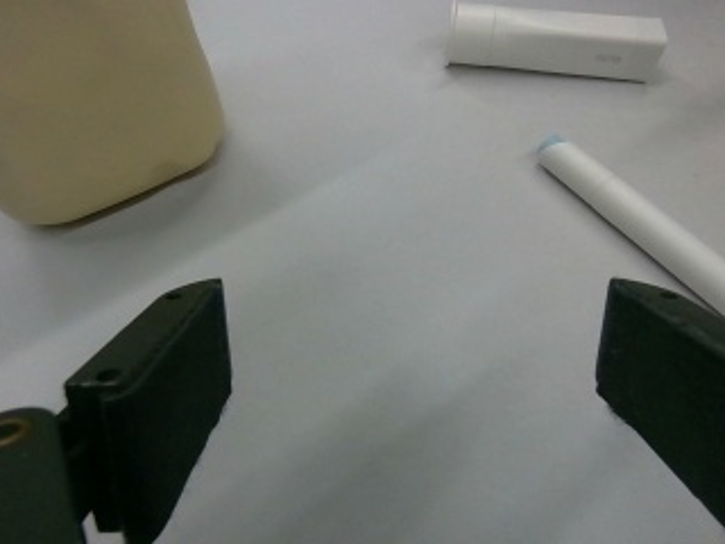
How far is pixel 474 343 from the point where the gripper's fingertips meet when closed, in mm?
40

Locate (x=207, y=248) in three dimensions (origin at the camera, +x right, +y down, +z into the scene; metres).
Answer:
(-0.053, -0.008, 0.171)

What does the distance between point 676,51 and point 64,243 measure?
273 mm

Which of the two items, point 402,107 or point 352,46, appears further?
point 352,46

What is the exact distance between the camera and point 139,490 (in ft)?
0.219

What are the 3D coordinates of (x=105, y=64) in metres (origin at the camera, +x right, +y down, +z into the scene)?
(-0.072, -0.058, 0.140)

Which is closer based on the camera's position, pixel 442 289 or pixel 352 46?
pixel 442 289

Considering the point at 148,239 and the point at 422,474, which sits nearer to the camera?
the point at 422,474

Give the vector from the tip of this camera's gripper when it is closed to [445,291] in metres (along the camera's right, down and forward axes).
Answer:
(0.014, -0.001, 0.043)

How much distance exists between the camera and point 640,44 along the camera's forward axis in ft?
0.646

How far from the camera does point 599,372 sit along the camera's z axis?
3.81 inches

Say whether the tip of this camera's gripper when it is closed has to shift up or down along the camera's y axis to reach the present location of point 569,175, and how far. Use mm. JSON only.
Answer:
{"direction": "up", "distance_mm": 42}

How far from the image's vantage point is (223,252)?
0.169 meters

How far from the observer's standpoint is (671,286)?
0.502 ft

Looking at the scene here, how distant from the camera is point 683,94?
8.13 inches

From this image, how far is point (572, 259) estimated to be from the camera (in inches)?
6.32

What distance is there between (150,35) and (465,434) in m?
0.142

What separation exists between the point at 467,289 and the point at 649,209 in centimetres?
6.5

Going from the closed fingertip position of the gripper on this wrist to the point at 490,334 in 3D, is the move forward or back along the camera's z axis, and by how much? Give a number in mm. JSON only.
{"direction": "forward", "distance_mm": 33}

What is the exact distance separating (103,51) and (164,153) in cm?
4.0

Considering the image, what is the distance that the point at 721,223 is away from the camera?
6.52 inches

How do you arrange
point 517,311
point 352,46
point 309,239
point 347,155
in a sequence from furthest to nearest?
point 352,46, point 347,155, point 309,239, point 517,311

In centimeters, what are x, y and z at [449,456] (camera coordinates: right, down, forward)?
(2.3, 4.8, 12.7)

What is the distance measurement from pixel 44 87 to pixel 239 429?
0.107 meters

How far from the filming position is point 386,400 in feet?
0.449

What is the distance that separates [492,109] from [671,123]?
0.072m

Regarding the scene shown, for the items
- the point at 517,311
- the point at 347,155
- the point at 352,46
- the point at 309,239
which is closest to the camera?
the point at 517,311
